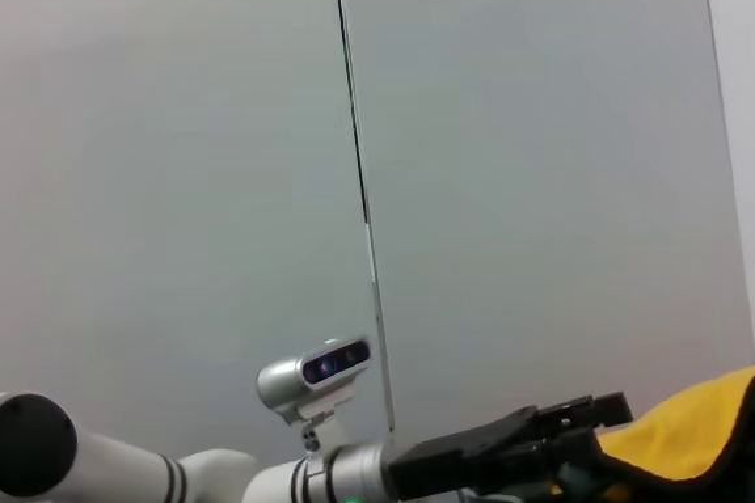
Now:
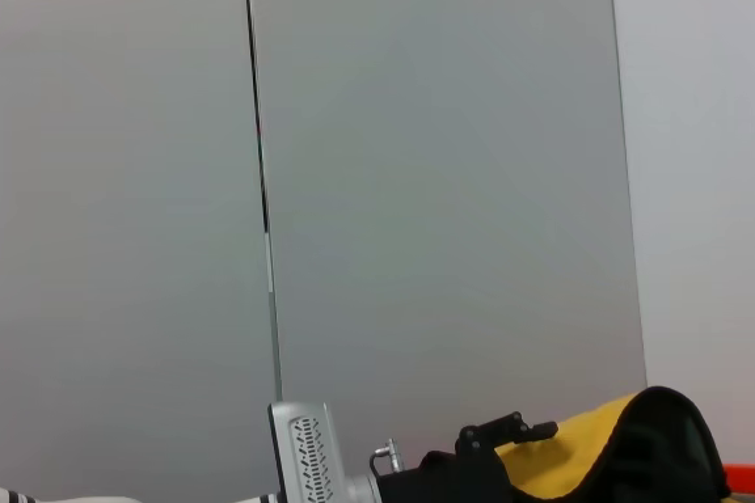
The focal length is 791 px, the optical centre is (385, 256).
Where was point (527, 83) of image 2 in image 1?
[618, 61]
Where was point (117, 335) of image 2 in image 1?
[232, 327]
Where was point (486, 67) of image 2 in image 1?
[576, 48]
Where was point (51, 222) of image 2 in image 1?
[168, 222]
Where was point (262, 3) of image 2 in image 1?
[353, 1]
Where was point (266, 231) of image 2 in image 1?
[366, 221]
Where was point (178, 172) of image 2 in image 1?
[281, 169]
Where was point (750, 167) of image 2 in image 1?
out of view
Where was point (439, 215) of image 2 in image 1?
[534, 198]
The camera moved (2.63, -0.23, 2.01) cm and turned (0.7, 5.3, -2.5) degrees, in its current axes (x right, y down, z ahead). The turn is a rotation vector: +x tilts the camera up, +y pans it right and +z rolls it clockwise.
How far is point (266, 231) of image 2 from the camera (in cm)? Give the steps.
Same point in image 1: (366, 221)
Lens distortion: small
With the camera's turn undone = (366, 221) rotated by (-0.7, -5.3, 2.5) degrees = (294, 228)
Parallax in x = 294 - 266 = 28 px
Pixels from centre = 294 - 385 = -91 px
Depth = (focal length * move right - pixels from centre * move ahead) / parallax = (791 * 2.63 - (-91) * 2.01) / 28 = (2080.33 - (-182.91)) / 28 = 2263.24 / 28 = 80.8 cm
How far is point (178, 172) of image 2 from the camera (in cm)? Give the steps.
Same point in image 1: (281, 169)
Lens distortion: small
With the camera's turn undone = (281, 169) rotated by (-0.7, -5.3, 2.5) degrees = (209, 171)
Parallax in x = 209 - 178 = 31 px
Pixels from centre = 209 - 385 = -176 px
Depth = (focal length * move right - pixels from centre * move ahead) / parallax = (791 * 2.63 - (-176) * 2.01) / 31 = (2080.33 - (-353.76)) / 31 = 2434.09 / 31 = 78.5 cm
